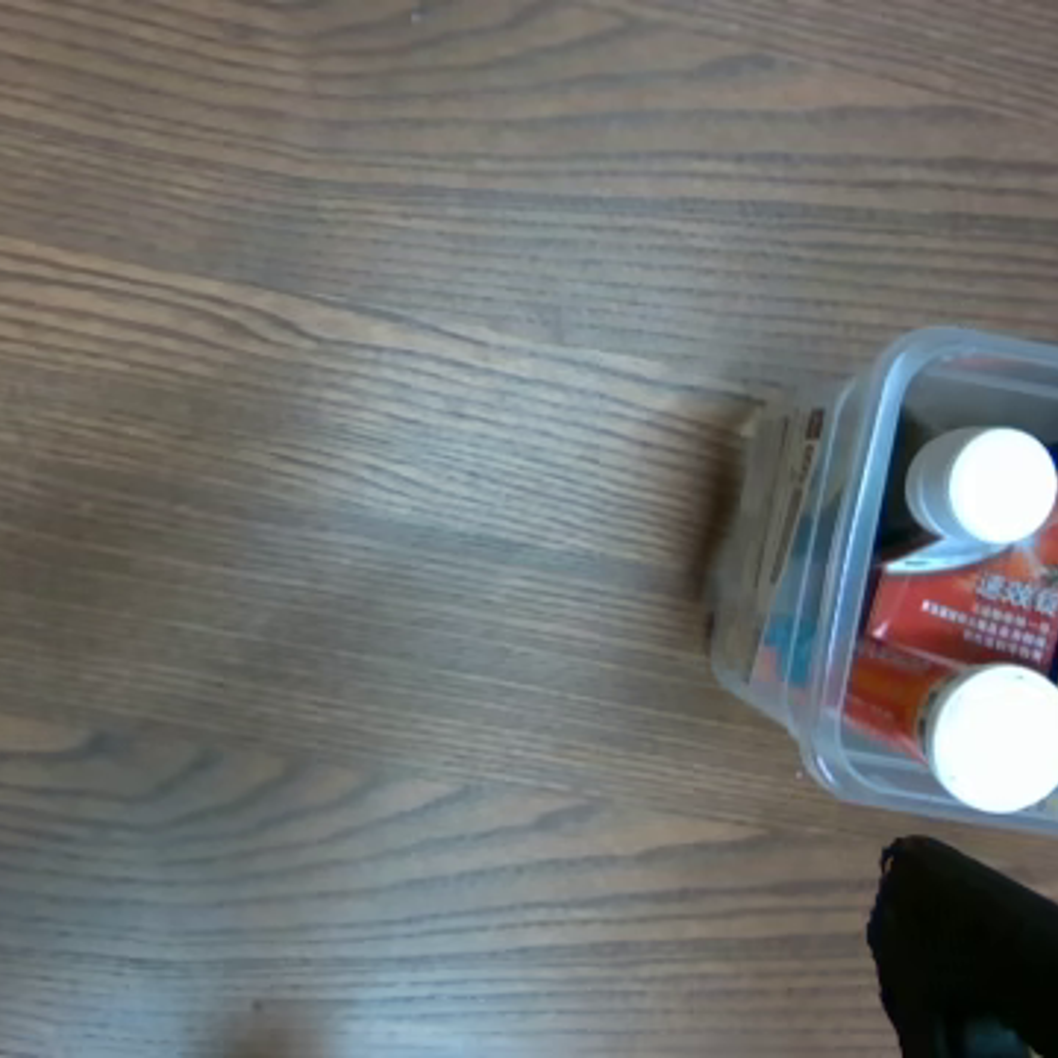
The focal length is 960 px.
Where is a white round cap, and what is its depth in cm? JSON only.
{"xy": [1003, 721], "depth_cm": 21.7}
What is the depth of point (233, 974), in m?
0.340
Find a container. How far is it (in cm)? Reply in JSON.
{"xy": [956, 380], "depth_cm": 26.8}
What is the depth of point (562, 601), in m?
0.347
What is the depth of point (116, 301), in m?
0.323
